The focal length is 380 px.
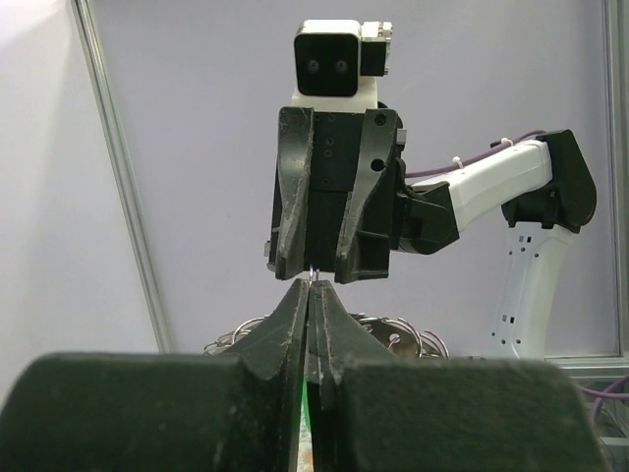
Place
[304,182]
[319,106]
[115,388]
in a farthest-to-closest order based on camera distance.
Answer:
[319,106]
[304,182]
[115,388]

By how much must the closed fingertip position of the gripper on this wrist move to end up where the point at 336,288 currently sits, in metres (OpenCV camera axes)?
(0.049, 0.089, 0.721)

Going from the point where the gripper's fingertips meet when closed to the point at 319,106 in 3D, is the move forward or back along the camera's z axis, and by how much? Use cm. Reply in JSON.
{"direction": "forward", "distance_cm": 9.9}

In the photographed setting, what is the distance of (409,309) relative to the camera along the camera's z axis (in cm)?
83.7

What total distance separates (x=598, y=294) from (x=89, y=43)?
1211 mm

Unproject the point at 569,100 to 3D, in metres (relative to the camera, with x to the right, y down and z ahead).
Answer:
(0.458, -0.254, 0.684)

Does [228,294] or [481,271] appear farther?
[228,294]

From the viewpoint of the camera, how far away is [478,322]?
80.6 centimetres

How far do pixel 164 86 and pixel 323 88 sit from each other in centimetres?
76.0

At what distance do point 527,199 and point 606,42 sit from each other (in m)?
0.42

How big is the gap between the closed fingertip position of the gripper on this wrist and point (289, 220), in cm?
4.0

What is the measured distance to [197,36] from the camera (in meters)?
0.83

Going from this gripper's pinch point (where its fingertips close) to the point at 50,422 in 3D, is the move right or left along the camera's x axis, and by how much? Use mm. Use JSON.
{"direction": "left", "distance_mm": 17}

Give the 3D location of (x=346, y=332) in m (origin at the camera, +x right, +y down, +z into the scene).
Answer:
(0.007, 0.022, 0.091)

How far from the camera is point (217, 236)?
35.92 inches

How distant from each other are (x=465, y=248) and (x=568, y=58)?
385 millimetres

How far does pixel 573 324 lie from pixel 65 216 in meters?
1.04

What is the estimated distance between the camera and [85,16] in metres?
0.86

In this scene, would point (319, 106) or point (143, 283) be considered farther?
point (143, 283)

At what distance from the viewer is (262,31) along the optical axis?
79.5 centimetres

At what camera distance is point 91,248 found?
0.83 meters

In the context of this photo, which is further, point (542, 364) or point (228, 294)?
point (228, 294)

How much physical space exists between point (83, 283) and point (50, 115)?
0.35m

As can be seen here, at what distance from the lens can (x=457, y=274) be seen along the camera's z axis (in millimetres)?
798

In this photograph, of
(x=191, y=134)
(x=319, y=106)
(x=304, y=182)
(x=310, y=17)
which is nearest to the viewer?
(x=304, y=182)

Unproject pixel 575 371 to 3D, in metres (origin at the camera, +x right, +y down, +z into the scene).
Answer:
(0.485, 0.244, 0.708)

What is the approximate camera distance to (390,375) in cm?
3.2
